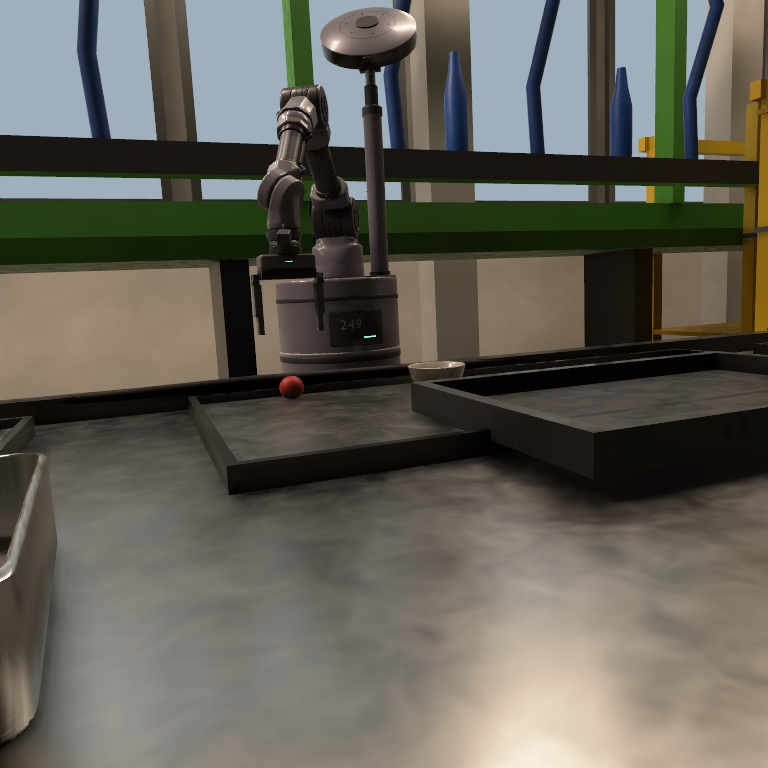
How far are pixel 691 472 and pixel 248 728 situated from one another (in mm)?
597

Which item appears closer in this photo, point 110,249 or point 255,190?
point 110,249

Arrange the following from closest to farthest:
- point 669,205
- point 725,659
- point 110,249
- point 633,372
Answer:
point 725,659 → point 633,372 → point 110,249 → point 669,205

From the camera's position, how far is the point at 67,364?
4022mm

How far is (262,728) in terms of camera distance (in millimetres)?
337

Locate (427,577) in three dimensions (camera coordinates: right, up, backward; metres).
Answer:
(0.034, -0.153, -0.505)

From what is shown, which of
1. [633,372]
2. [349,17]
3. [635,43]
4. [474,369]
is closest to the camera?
[633,372]

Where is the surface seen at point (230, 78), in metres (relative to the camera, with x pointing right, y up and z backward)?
(-0.976, 1.942, -4.074)

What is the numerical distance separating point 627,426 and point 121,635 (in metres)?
0.520

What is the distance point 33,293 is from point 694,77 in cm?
373.8

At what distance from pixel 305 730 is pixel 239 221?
2.517 meters

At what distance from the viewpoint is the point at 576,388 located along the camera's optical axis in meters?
1.174

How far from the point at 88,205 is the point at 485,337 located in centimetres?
327.3

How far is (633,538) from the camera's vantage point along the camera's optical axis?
0.562m

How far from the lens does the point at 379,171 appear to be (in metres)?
1.807

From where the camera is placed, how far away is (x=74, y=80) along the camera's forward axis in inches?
148.36

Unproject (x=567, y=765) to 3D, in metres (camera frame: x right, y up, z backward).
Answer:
(0.086, -0.179, -0.300)

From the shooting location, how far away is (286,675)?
38.3 centimetres

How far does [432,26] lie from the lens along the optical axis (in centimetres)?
327.5

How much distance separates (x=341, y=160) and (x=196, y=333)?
239.8 cm

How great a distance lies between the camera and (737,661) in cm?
37.4

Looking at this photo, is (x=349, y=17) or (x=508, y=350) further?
(x=508, y=350)

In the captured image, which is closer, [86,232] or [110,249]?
[110,249]
